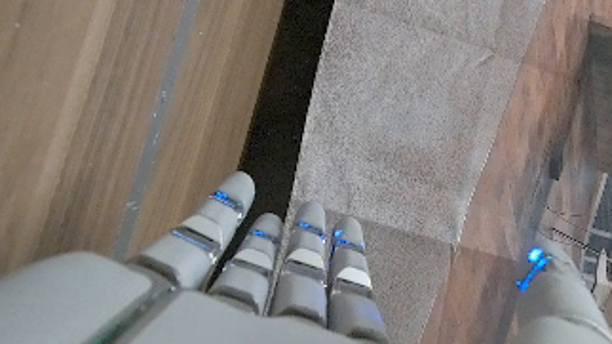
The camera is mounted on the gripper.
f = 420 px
Measured point to point, the surface at (x=506, y=151) and the surface at (x=481, y=291) are 0.156 meters apart.
Measured point to point, the surface at (x=588, y=109) and the surface at (x=546, y=65) are 0.072 meters apart.
Measured point to point, the surface at (x=344, y=145) and the surface at (x=44, y=130) are 0.326 meters apart.
The estimated depth of the surface at (x=481, y=291) from the camera is 0.446 meters.
Looking through the camera, the surface at (x=422, y=194) is about 0.464 meters away.
Relative to the camera, the surface at (x=588, y=109) sits at a depth of 0.473 meters.
The z-distance from the camera to the surface at (x=44, y=130) is 0.182 meters.
